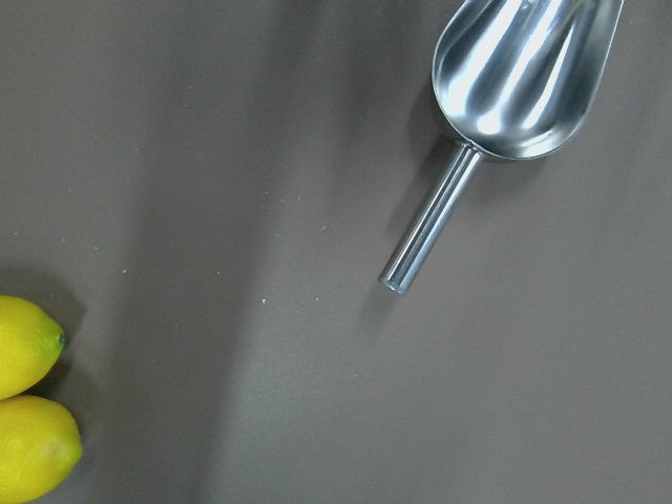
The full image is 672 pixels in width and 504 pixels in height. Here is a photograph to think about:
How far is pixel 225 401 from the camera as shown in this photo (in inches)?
13.72

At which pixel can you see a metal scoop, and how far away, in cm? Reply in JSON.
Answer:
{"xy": [525, 75], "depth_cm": 29.3}

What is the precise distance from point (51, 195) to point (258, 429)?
217mm

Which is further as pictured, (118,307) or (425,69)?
(118,307)

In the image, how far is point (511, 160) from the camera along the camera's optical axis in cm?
27.7

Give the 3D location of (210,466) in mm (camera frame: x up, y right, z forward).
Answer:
(-158, -93, 355)

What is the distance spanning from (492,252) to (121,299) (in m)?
0.259

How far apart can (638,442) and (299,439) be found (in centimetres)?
24.7

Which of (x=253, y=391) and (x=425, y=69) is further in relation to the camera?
(x=253, y=391)

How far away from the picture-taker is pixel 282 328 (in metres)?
0.341

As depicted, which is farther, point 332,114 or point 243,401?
point 243,401

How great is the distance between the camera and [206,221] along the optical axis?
330 mm

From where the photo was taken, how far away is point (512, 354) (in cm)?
34.3

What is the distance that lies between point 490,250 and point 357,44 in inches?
6.42

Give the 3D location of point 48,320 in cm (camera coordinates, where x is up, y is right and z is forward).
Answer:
(-4.6, -18.7, 31.4)

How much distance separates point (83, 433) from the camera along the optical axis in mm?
351

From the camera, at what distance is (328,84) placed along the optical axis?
0.318 metres

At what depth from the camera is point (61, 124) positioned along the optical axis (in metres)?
0.321
